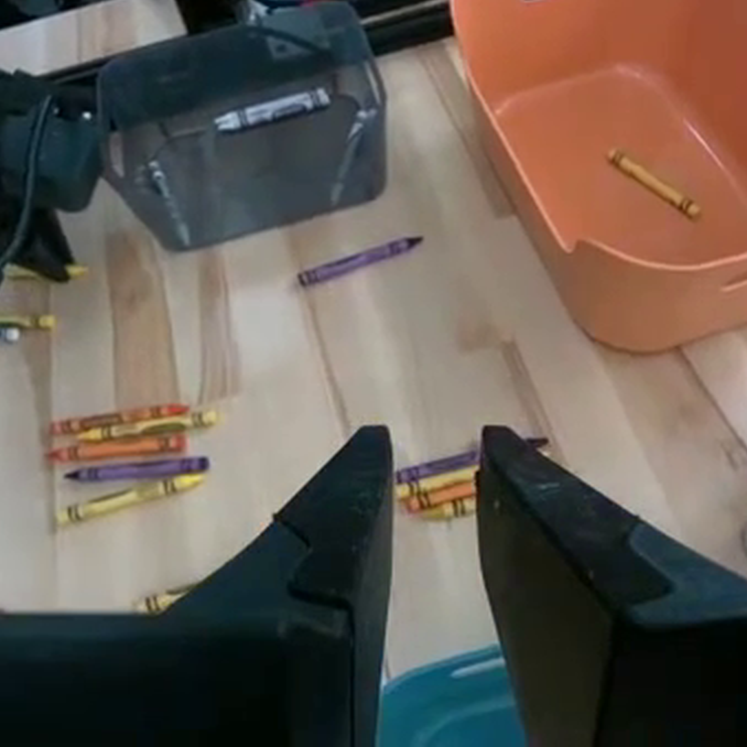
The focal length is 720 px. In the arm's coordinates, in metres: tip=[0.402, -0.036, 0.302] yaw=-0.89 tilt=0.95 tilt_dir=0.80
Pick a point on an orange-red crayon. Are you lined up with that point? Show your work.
Orange-red crayon: pixel (150, 446)
Where the gripper would land if it went straight down: (494, 712)
Error right in the picture ~ -0.201 m
Error up in the picture ~ 0.152 m
Picture right, in the arm's axes = (cos(yaw), sin(yaw)) = (cos(-0.89), sin(-0.89)) = (0.629, -0.777)
Picture up, in the arm's axes = (-sin(yaw), cos(yaw)) = (0.777, 0.629)
Move = error right * picture right + error up * picture up = -0.201 * (0.629, -0.777) + 0.152 * (0.777, 0.629) = (-0.008, 0.252) m
Target = tip + move = (0.402, -0.036) + (-0.008, 0.252) = (0.394, 0.216) m
Length of the move = sqrt((-0.008)**2 + 0.252**2) = 0.252 m
Lined up (within 0.02 m)? 0.252 >= 0.02, so no
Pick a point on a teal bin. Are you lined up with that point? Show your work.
Teal bin: pixel (444, 704)
Where the gripper would land if it went straight down: (494, 712)
Error right in the picture ~ -0.024 m
Error up in the picture ~ 0.002 m
Picture right, in the arm's axes = (cos(yaw), sin(yaw)) = (cos(-0.89), sin(-0.89)) = (0.629, -0.777)
Picture up, in the arm's axes = (-sin(yaw), cos(yaw)) = (0.777, 0.629)
Move = error right * picture right + error up * picture up = -0.024 * (0.629, -0.777) + 0.002 * (0.777, 0.629) = (-0.014, 0.020) m
Target = tip + move = (0.402, -0.036) + (-0.014, 0.020) = (0.388, -0.016) m
Length of the move = sqrt((-0.014)**2 + 0.020**2) = 0.024 m
Lined up (within 0.02 m)? 0.024 >= 0.02, so no
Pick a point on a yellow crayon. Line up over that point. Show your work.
Yellow crayon: pixel (203, 417)
Where the gripper would land if it went straight down: (494, 712)
Error right in the picture ~ -0.169 m
Error up in the picture ~ 0.171 m
Picture right, in the arm's axes = (cos(yaw), sin(yaw)) = (cos(-0.89), sin(-0.89)) = (0.629, -0.777)
Picture up, in the arm's axes = (-sin(yaw), cos(yaw)) = (0.777, 0.629)
Move = error right * picture right + error up * picture up = -0.169 * (0.629, -0.777) + 0.171 * (0.777, 0.629) = (0.027, 0.239) m
Target = tip + move = (0.402, -0.036) + (0.027, 0.239) = (0.429, 0.203) m
Length of the move = sqrt(0.027**2 + 0.239**2) = 0.241 m
Lined up to begin with (within 0.02 m)? 0.241 >= 0.02, so no
